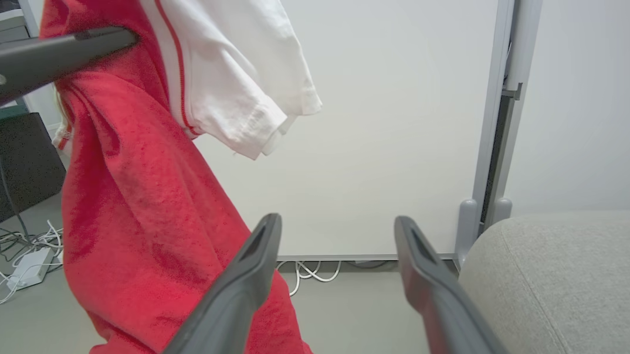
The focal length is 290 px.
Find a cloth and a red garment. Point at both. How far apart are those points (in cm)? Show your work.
Cloth: pixel (241, 89), depth ~ 15.8 cm
Red garment: pixel (156, 232), depth ~ 15.3 cm
Difference in the image plane ~ 9.0 cm
Depth difference = 15.8 - 15.3 = 0.5 cm
Straight-line distance = sqrt(difference in the image plane**2 + depth difference**2) = sqrt(9.0**2 + 0.5**2) = 9.0 cm
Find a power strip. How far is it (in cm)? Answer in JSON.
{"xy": [30, 271], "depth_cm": 94.8}
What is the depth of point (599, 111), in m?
0.575
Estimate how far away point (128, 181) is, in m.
0.144
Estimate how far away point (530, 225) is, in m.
0.403
